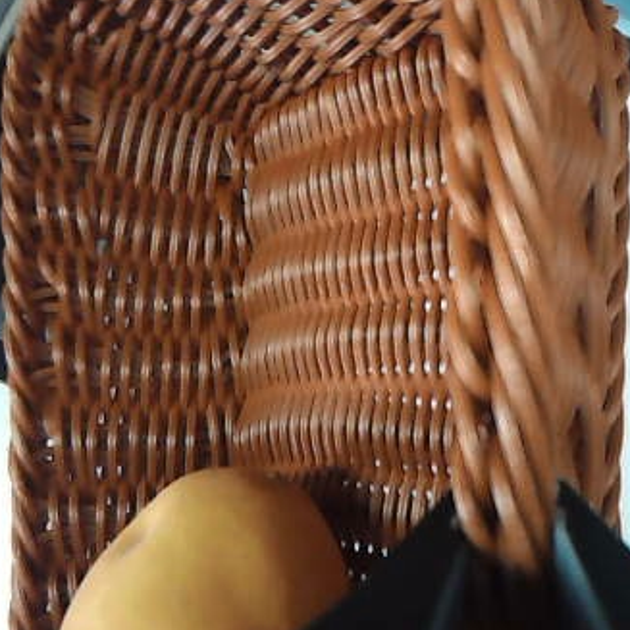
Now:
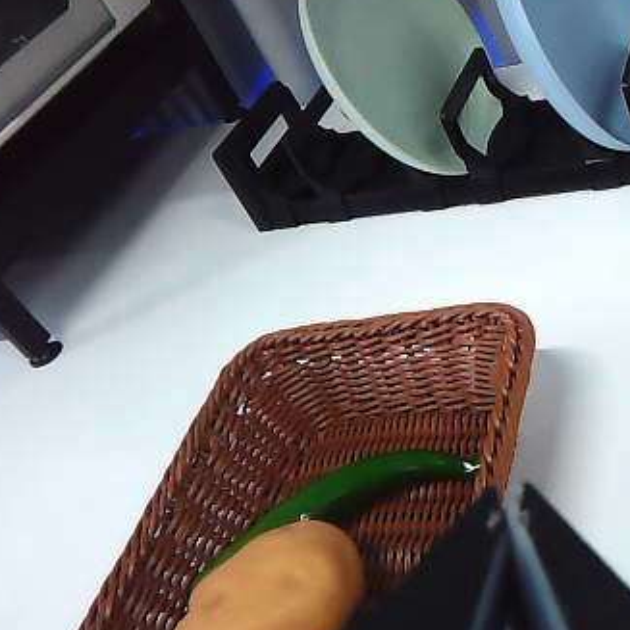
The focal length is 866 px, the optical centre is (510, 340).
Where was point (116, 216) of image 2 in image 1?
hidden
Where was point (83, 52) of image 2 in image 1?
[4, 11]
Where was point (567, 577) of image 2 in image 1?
on the gripper
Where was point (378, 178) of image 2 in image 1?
hidden
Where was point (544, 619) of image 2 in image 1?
on the gripper
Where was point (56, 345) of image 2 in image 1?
hidden
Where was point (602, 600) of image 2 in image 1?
on the gripper
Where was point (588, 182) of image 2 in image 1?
out of view
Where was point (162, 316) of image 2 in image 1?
hidden
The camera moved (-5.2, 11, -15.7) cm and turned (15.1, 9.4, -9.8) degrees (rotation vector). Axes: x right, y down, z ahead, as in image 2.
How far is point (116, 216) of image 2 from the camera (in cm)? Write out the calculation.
In image 1: hidden, so can't triangulate
Depth by eye ~ 83.6 cm
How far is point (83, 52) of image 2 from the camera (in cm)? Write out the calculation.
In image 1: (4, 11)
Lens distortion: small
Without the rotation = (4, 11) rotated by (-15.1, -9.4, 9.8) degrees = (-108, 138)
Disparity in x = -108 - 83 = -191 px
Pixels from centre = -108 - 510 = -618 px
Depth = (focal length * move right - pixels from centre * move ahead) / disparity = (866 * (-5.2) - (-618) * (-15.7)) / (-191) = (-4503.2 - 9702.6) / (-191) = -14205.8 / (-191) = 74.4 cm
